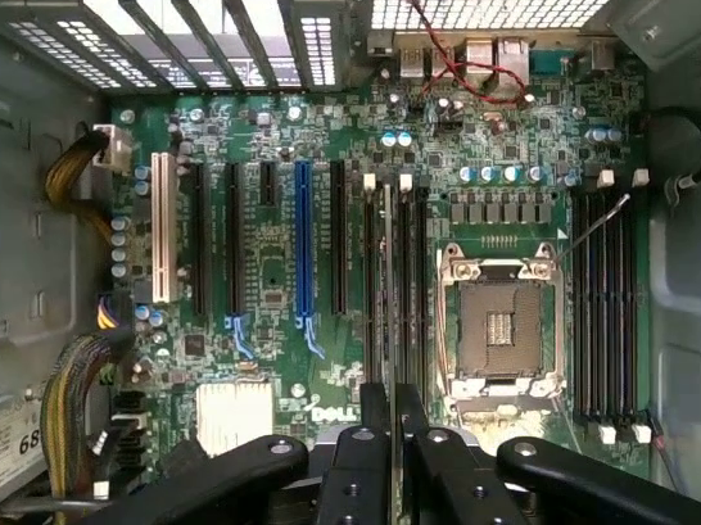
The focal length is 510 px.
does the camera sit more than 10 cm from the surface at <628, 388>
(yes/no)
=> yes
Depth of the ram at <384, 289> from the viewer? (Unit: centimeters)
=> ~29.9 cm
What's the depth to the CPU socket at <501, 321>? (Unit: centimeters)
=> ~30.1 cm
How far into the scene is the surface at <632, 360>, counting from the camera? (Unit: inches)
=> ~11.8 in
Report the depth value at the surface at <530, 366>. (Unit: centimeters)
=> ~30.1 cm
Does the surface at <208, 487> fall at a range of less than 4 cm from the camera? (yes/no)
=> no
